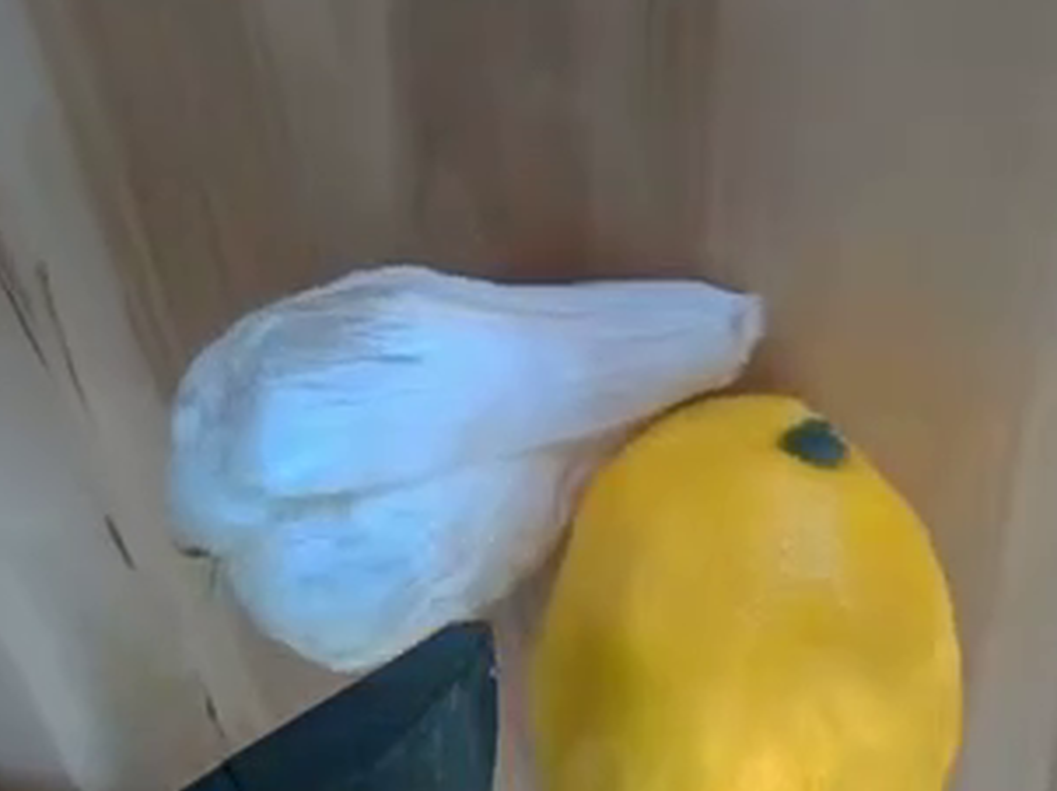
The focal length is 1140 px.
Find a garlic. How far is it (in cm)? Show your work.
Location: (407, 404)
Opposite edges: (337, 284), (564, 523)
Apparent size = sqrt((564 - 337)**2 + (523 - 284)**2) = 330 px
Real size ~ 3.3 cm
Depth = focal length * real size / apparent size = 1140 * 3.3 / 330 = 11.4 cm
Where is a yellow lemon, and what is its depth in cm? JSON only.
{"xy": [747, 663], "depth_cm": 10.8}
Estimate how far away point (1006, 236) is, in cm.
11.7
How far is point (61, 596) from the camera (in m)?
0.20
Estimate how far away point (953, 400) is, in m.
0.13
